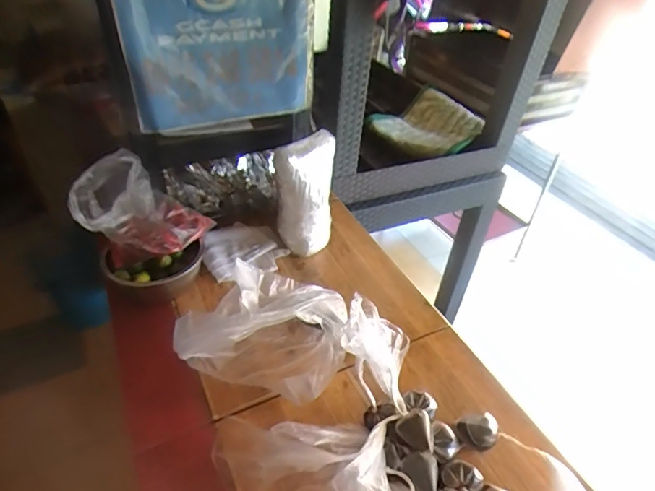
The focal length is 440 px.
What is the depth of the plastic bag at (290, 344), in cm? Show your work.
Endpoints: (172, 335), (404, 404)
Actual span ≈ 34.9 cm
Span in pixels = √((404 - 172)² + (404 - 335)²) = 242 px
Distance from the camera = focal length · actual span / span in pixels = 440 · 34.9 / 242 = 63.5 cm
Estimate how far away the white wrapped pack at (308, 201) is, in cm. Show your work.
Endpoints: (311, 134), (305, 257)
Actual span ≈ 22.6 cm
Span in pixels = √((311 - 305)² + (257 - 134)²) = 123 px
Distance from the camera = focal length · actual span / span in pixels = 440 · 22.6 / 123 = 80.8 cm
